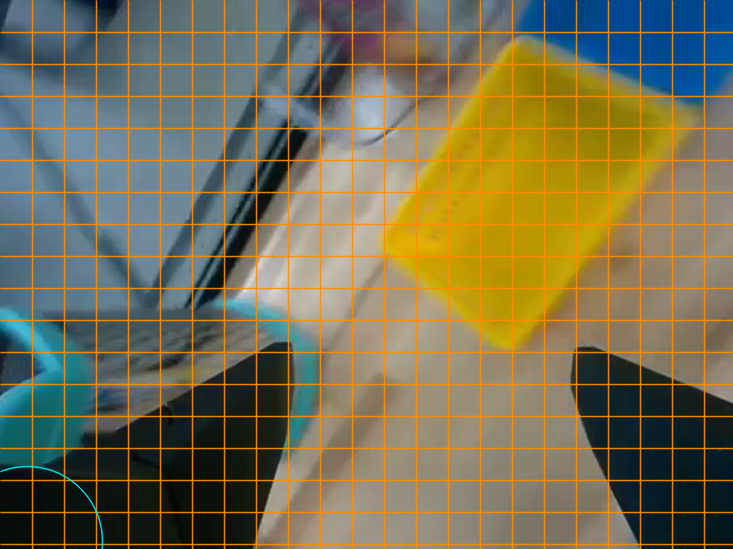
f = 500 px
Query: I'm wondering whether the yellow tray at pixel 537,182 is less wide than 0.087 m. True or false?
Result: false
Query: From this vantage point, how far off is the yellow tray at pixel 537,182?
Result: 0.330 m
